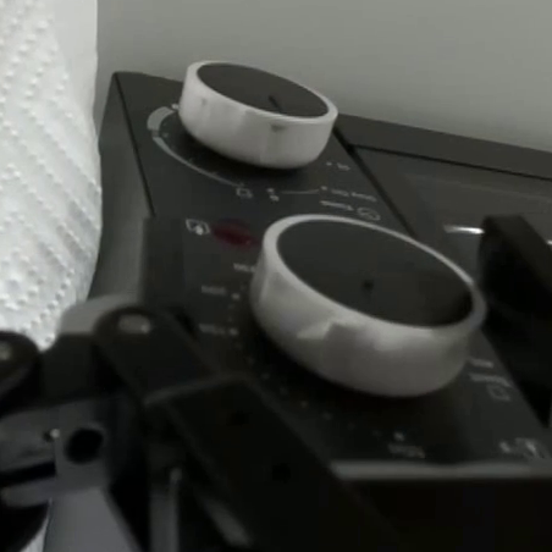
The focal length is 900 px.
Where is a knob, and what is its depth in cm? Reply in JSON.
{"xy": [365, 303], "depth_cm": 15.6}
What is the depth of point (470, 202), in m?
0.260
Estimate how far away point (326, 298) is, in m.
0.155
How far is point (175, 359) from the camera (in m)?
0.114
